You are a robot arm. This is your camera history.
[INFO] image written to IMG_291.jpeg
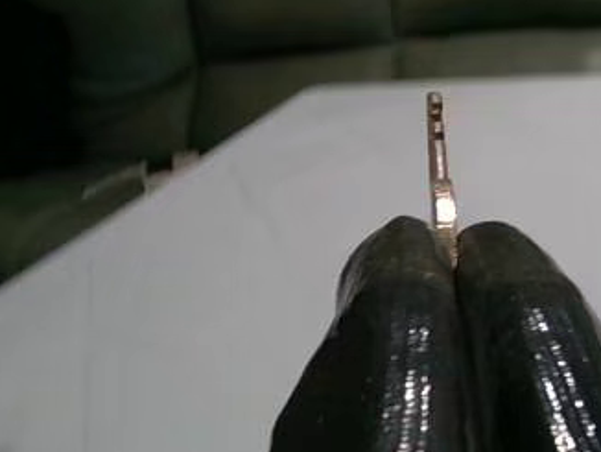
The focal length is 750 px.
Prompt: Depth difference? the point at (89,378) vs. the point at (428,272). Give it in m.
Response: 0.269 meters.

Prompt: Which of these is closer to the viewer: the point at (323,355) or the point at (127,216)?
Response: The point at (323,355).

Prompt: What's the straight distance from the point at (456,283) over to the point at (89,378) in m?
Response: 0.292 meters.

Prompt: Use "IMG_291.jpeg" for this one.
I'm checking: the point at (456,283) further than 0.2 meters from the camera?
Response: No.

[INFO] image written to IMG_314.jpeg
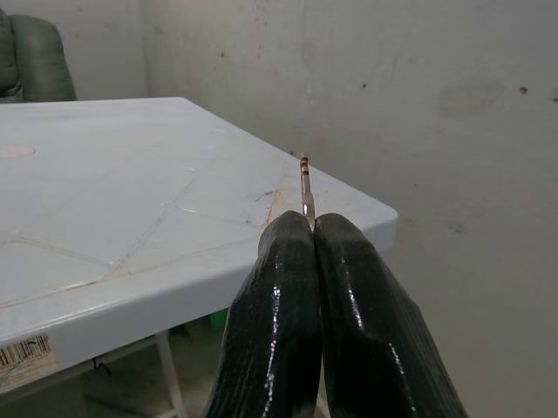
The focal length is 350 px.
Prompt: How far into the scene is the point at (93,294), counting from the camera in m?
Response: 0.255 meters.

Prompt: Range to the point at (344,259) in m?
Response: 0.069 meters.

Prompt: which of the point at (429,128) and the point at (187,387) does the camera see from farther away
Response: The point at (187,387).

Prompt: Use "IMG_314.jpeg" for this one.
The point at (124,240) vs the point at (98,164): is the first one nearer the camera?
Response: Yes.

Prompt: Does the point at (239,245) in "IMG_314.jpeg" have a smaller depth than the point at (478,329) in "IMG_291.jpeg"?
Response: No.

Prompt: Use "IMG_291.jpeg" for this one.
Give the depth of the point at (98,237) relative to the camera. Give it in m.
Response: 0.508 meters.

